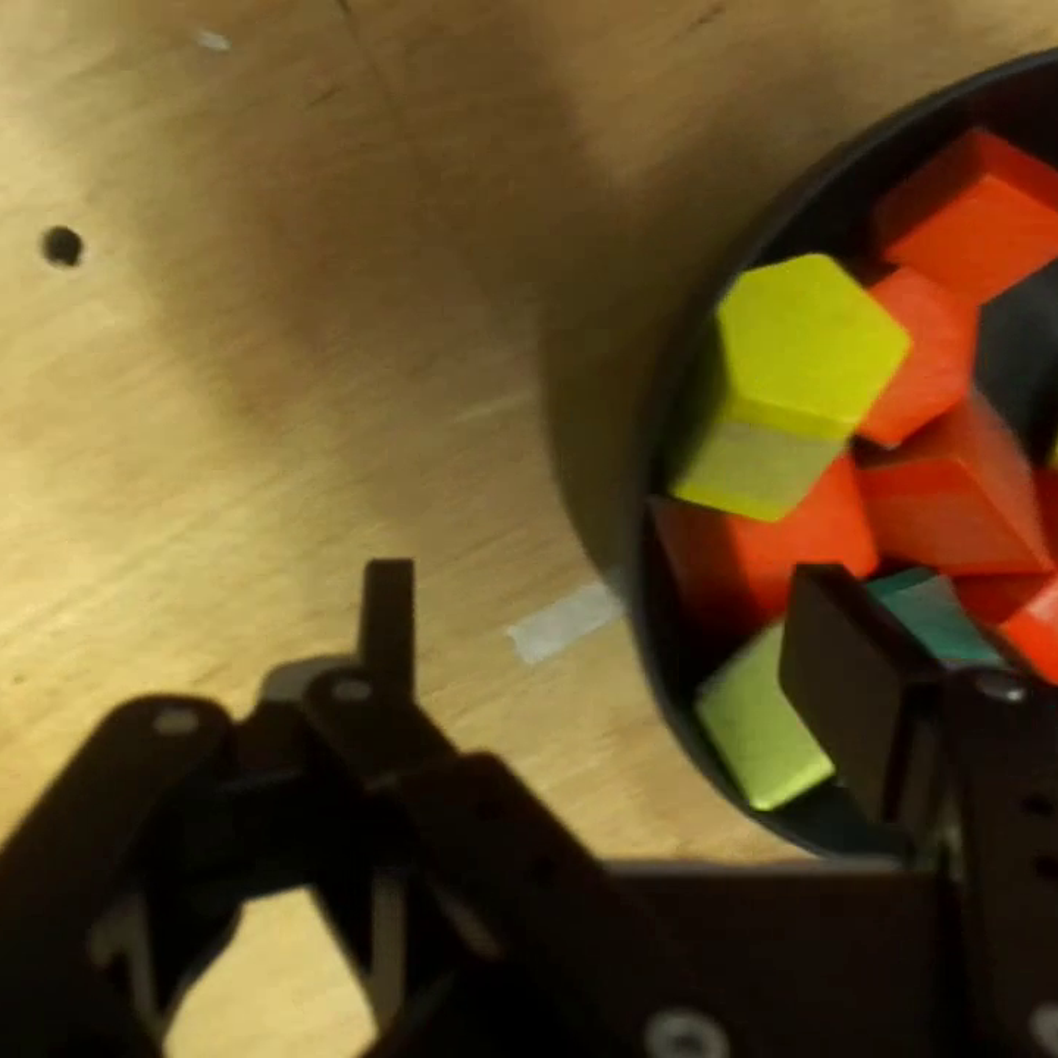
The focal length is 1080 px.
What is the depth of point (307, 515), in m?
0.268
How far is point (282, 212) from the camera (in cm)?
24.4
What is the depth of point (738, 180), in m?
0.251
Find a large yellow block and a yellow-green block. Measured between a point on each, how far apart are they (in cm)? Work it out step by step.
Large yellow block: at (782, 394), depth: about 19.7 cm
Yellow-green block: at (769, 751), depth: about 23.3 cm
Difference across the image: about 7.3 cm
Depth difference = 23.3 - 19.7 = 3.6 cm
Distance = sqrt(difference across the image^2 + depth difference^2) = sqrt(7.3^2 + 3.6^2) = 8.1 cm
